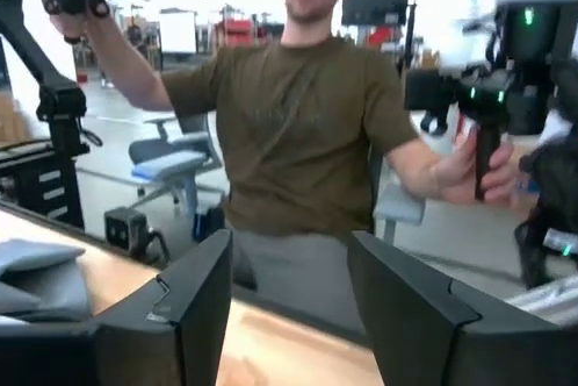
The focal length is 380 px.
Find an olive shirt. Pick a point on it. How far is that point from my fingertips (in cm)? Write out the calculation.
Where the fingertips would meet: at (292, 246), depth ≈ 11.0 cm
Olive shirt: at (306, 101), depth ≈ 68.8 cm
Ahead = object depth - fingertip depth = 68.8 - 11.0 = 57.8 cm
Right of the fingertips ≈ 8.0 cm
Down from the fingertips ≈ -16.2 cm
Straight-line distance = sqrt(ahead^2 + right^2 + down^2) = sqrt(57.8^2 + 8.0^2 + (-16.2)^2) = 60.6 cm
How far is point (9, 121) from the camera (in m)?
3.160
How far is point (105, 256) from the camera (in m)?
0.462
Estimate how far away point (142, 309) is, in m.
0.062
